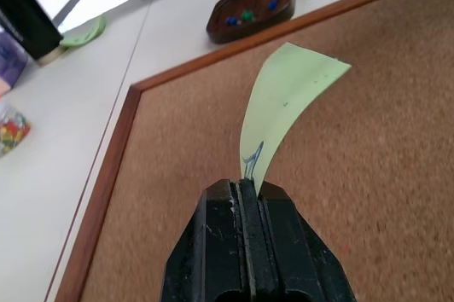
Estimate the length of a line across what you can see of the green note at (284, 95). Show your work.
Actual span ≈ 3.7 cm
Opposite edges: (239, 158), (316, 52)
Span in pixels = sqrt((316 - 239)^2 + (158 - 52)^2) = 131 px
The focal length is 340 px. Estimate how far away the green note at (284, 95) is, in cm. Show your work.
Depth = focal length * actual span / span in pixels = 340 * 3.7 / 131 = 9.6 cm
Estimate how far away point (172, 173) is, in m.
0.22
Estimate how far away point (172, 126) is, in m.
0.26
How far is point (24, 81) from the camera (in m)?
0.58
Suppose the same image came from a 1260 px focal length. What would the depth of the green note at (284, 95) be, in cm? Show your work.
Depth = focal length * actual span / span in pixels = 1260 * 3.7 / 131 = 35.6 cm
